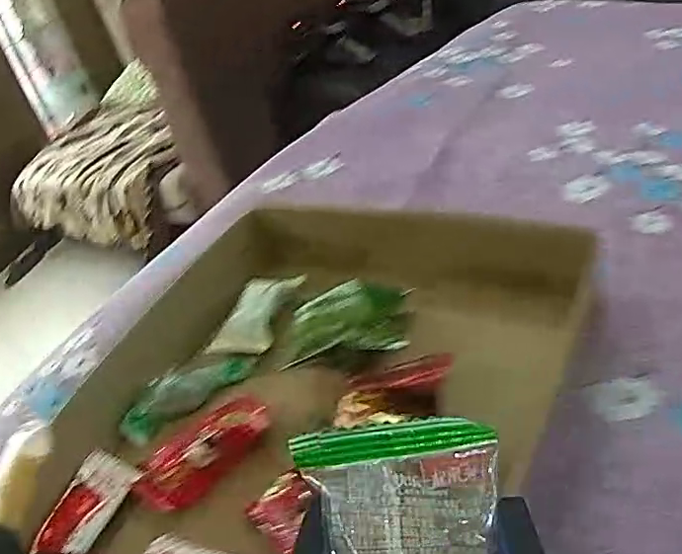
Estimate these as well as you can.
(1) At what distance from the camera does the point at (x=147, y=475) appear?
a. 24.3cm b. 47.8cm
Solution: a. 24.3cm
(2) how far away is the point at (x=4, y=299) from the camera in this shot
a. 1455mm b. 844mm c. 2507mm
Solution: c. 2507mm
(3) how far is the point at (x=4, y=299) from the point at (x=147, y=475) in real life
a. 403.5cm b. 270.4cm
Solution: b. 270.4cm
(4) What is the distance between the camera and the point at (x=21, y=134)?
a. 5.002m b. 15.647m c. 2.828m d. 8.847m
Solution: c. 2.828m
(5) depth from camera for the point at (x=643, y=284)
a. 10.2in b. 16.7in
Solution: a. 10.2in
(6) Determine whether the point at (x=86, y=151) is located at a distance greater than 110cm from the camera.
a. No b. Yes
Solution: b. Yes
